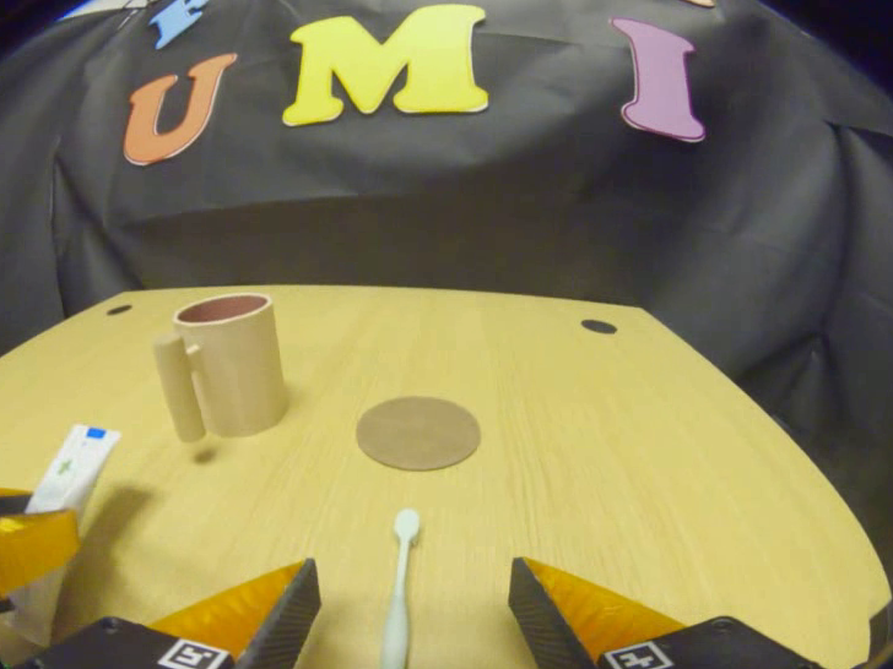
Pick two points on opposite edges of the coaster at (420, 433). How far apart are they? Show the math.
True span ≈ 9.1 cm
Opposite edges: (356, 433), (480, 433)
Span in pixels = 480 − 356 = 124 px
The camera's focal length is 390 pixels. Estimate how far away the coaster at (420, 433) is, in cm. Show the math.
Distance = focal length × true span ÷ span in pixels = 390 × 9.1 ÷ 124 = 28.6 cm
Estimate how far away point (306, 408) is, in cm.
31.5
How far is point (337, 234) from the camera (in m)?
0.66
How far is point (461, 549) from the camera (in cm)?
19.1
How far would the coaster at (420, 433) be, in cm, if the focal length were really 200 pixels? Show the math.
Distance = focal length × true span ÷ span in pixels = 200 × 9.1 ÷ 124 = 14.7 cm
